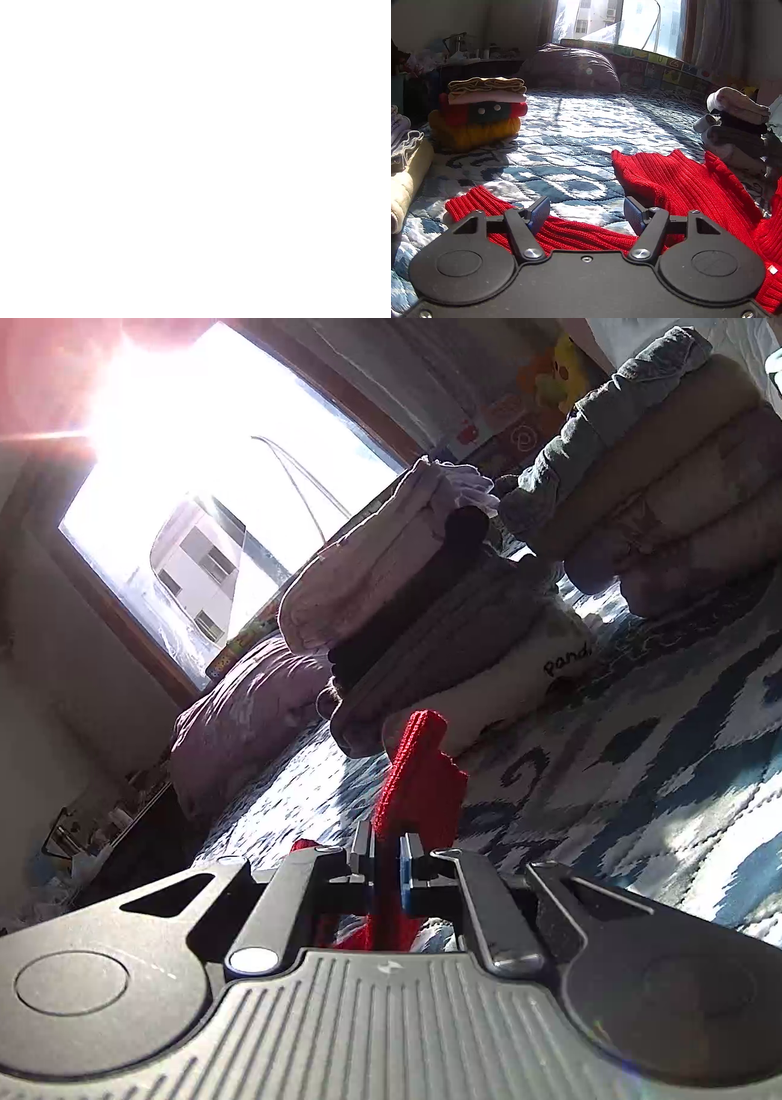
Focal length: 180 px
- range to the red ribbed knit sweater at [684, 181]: 25.7 cm
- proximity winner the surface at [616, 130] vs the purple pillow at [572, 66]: the surface at [616, 130]
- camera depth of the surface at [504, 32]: 151.2 cm
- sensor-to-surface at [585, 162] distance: 32.8 cm
